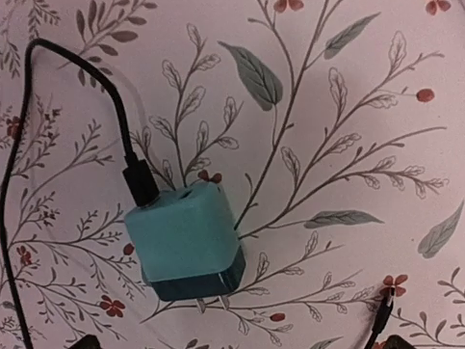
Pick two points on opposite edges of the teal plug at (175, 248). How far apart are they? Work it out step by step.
Real span ≈ 4.3 cm
Edge pixels: (141, 260), (234, 229)
Span in pixels = sqrt((234 - 141)^2 + (260 - 229)^2) = 98 px
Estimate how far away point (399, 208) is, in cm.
13.4
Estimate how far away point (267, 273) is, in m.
0.157
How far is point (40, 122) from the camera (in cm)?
15.7
